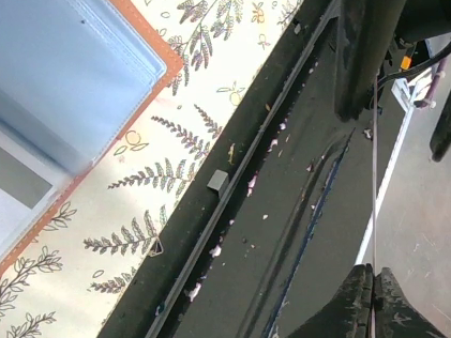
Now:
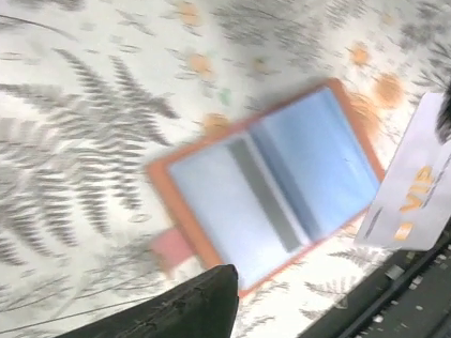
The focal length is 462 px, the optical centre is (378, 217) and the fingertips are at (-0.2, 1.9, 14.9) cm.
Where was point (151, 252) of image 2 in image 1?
out of view
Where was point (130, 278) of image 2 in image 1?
out of view
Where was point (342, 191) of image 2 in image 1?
[99, 81]
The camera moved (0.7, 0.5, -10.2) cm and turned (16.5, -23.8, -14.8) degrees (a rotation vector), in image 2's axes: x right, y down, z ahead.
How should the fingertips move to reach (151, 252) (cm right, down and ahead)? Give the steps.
Same point in image 1: out of view, so can't triangulate
Estimated depth ≈ 28.3 cm
Right of the camera = (x - centre x) × depth / focal length = (151 - 378) × 28.3 / 462 = -13.9 cm
Down from the camera = (y - centre y) × depth / focal length = (252 - 217) × 28.3 / 462 = 2.1 cm
From the fingertips = (right, down, depth) - fingertips = (-13.9, 2.1, 28.3) - (-0.2, 1.9, 14.9) = (-13.7, 0.2, 13.4) cm
Would the fingertips close on that exact spot? no
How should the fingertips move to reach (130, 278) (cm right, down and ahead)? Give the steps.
Same point in image 1: out of view, so can't triangulate
Estimated depth ≈ 27.5 cm
Right of the camera ≈ -14.9 cm
Down from the camera ≈ 3.7 cm
From the fingertips = (right, down, depth) - fingertips = (-14.9, 3.7, 27.5) - (-0.2, 1.9, 14.9) = (-14.7, 1.8, 12.6) cm
Would the fingertips close on that exact spot? no
